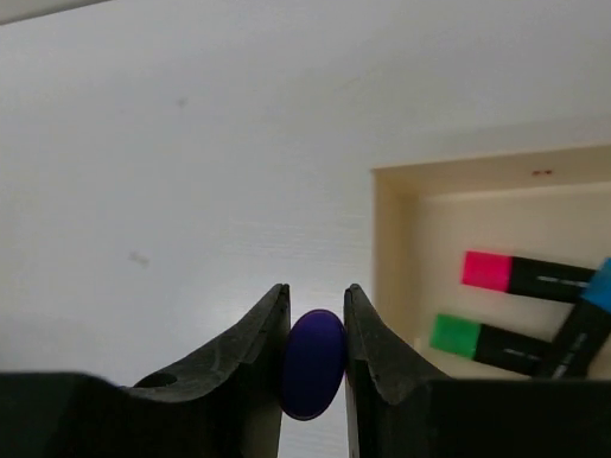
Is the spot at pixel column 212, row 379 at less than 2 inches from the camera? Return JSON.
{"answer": false}
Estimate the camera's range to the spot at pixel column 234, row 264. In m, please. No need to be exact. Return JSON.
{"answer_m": 0.43}
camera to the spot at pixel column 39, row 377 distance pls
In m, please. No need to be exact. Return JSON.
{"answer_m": 0.04}
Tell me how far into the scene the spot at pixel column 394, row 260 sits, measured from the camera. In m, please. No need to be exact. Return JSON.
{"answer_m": 0.35}
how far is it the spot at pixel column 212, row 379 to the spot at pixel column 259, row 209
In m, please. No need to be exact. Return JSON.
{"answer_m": 0.36}
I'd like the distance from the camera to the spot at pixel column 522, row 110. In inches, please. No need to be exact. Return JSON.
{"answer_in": 14}
